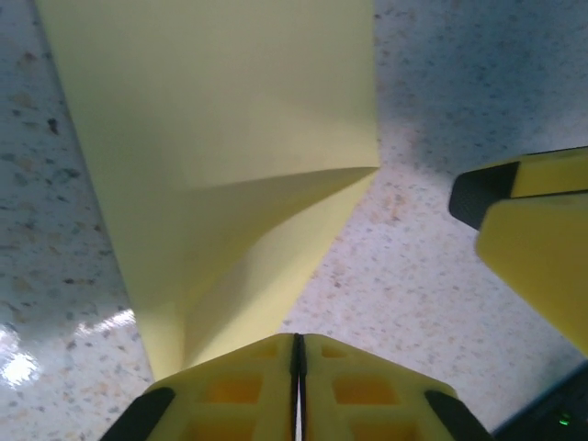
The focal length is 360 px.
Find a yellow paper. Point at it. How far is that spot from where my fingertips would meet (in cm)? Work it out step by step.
Where the fingertips would meet: at (298, 351), depth: about 9.3 cm
Yellow paper: at (223, 115), depth: about 10.5 cm
Forward = object depth - fingertip depth = 10.5 - 9.3 = 1.2 cm
Right of the fingertips: about -2.2 cm
Down from the fingertips: about -6.5 cm
Straight-line distance = sqrt(forward^2 + right^2 + down^2) = sqrt(1.2^2 + (-2.2)^2 + (-6.5)^2) = 7.0 cm
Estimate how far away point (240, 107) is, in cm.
10.7
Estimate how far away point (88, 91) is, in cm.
8.6
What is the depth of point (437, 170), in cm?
15.9
